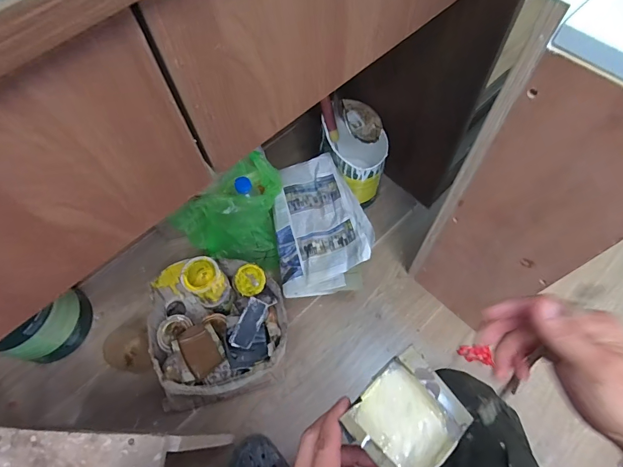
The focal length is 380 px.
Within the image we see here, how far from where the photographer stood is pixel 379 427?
1.031 feet

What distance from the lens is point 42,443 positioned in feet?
1.48

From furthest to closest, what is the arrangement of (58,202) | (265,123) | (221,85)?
(265,123) → (221,85) → (58,202)

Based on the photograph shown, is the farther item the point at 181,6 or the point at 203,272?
the point at 203,272

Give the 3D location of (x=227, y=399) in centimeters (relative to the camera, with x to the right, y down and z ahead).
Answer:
(-16.0, 31.6, 73.1)

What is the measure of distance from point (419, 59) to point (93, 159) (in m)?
0.55

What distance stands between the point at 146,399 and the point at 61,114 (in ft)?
2.32

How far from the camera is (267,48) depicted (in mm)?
250

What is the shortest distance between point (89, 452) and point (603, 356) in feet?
1.72

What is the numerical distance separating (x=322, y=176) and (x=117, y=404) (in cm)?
60.4

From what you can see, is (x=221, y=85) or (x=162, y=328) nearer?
(x=221, y=85)

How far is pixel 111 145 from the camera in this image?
21.8 cm

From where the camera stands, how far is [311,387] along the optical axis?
750mm

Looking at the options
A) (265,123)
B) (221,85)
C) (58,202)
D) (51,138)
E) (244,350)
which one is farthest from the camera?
(244,350)

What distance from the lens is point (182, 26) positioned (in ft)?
0.66

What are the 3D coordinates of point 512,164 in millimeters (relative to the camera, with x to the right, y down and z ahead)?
(230, -79, 440)

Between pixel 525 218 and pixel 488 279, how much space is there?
0.18m

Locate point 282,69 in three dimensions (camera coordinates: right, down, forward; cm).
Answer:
(-2.1, -11.7, 27.4)

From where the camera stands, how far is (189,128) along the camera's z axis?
9.87 inches

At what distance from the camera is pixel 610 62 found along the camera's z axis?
0.30 metres

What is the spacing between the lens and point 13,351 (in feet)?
2.21

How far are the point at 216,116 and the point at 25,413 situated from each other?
81.4cm

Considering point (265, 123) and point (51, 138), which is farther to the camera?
point (265, 123)
